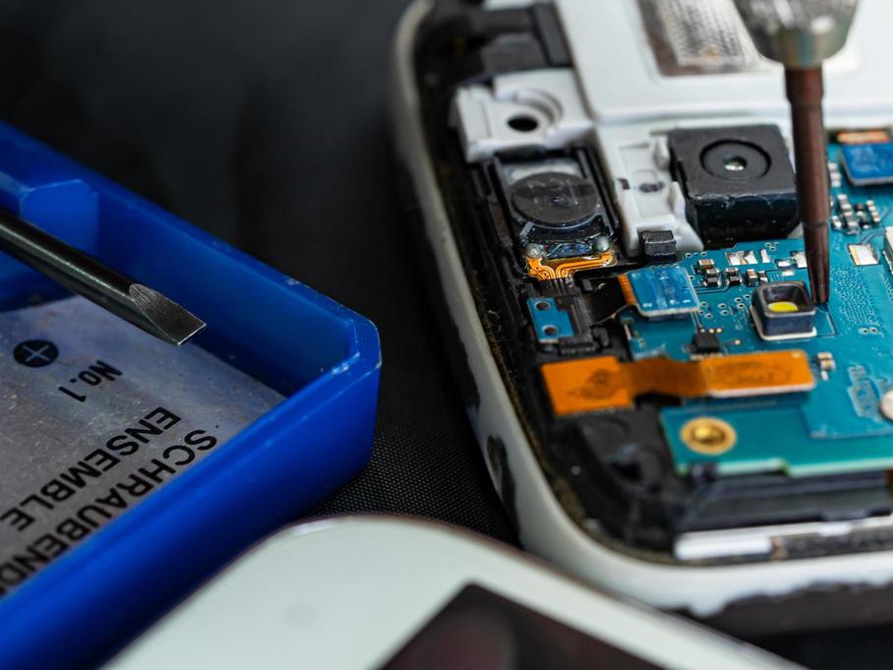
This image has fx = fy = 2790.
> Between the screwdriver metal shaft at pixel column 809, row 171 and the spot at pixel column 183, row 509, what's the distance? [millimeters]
48 millimeters.
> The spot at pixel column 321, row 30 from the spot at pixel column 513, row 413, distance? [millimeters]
67 millimeters.
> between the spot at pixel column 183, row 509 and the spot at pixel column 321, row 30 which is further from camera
The spot at pixel column 321, row 30.
